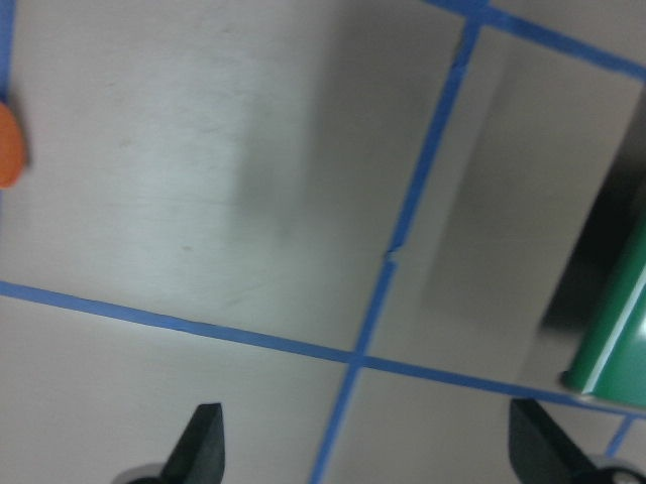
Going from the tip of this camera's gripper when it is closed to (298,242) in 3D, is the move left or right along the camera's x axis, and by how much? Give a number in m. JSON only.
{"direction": "left", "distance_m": 0.030}

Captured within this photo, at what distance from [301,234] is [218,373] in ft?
0.366

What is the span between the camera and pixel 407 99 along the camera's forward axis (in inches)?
10.73

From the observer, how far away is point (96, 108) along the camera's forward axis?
252mm

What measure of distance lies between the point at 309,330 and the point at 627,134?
0.242 m

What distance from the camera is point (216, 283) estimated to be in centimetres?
29.3

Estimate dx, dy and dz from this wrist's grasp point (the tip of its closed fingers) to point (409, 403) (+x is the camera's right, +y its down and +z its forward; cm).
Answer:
(4.9, 6.1, 18.5)

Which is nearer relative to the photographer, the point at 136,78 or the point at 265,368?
the point at 136,78

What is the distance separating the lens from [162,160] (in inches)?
10.43

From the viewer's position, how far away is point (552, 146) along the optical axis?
0.970ft

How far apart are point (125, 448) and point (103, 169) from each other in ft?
0.633

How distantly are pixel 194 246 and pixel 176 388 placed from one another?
10.3 centimetres

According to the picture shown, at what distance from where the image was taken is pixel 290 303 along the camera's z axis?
30.5cm

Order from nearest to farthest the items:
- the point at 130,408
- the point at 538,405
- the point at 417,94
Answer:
the point at 538,405
the point at 417,94
the point at 130,408

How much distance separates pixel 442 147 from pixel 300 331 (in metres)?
0.149

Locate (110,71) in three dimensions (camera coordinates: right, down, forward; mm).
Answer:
(-114, -92, 247)

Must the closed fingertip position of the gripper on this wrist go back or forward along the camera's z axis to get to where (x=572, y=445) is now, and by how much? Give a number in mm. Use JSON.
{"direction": "back", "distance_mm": 45}

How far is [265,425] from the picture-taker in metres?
0.332

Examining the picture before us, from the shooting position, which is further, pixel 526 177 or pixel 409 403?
pixel 409 403

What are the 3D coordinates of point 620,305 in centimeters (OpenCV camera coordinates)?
(20.4, 4.2, 32.3)

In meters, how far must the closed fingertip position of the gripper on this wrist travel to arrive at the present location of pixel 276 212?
0.151

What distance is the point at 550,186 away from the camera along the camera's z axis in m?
0.304

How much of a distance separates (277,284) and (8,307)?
0.531ft

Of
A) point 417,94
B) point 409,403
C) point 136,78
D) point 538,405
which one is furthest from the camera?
point 409,403

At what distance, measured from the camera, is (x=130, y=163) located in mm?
264

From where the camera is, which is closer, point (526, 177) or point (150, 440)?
point (526, 177)

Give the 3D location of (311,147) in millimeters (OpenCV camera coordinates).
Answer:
(-8, -56, 274)
